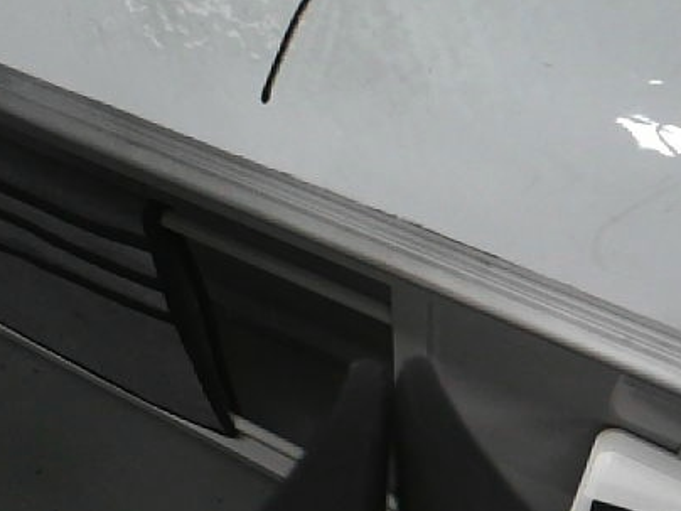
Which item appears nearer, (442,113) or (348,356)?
(442,113)

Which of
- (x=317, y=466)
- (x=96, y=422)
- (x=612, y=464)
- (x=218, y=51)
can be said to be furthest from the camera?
(x=96, y=422)

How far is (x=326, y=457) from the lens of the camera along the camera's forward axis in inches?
3.48

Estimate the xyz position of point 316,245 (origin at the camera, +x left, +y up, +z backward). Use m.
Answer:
(0.009, 0.004, -0.321)

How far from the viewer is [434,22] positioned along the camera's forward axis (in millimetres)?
282

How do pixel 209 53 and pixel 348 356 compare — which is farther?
pixel 348 356

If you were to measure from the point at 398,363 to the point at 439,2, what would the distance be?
0.221 meters

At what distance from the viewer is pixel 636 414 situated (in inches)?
15.06

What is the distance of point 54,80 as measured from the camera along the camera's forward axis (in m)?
0.358

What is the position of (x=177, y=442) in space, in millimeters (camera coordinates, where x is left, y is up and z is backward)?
(223, -257, -1185)

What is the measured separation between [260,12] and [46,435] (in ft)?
3.405

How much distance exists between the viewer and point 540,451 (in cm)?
45.5

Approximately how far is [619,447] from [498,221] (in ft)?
0.544

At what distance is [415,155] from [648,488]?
208 mm

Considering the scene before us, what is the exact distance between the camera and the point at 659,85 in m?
0.253

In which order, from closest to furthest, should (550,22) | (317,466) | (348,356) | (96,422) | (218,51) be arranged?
(317,466), (550,22), (218,51), (348,356), (96,422)

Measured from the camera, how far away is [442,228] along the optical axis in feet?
0.967

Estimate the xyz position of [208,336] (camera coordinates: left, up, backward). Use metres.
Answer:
(0.090, -0.055, -0.581)

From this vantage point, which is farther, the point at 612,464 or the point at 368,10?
the point at 612,464

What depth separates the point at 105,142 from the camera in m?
0.347

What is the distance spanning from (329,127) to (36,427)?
41.28 inches

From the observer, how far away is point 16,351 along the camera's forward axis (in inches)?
50.81

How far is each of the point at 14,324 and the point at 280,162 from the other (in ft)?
1.702
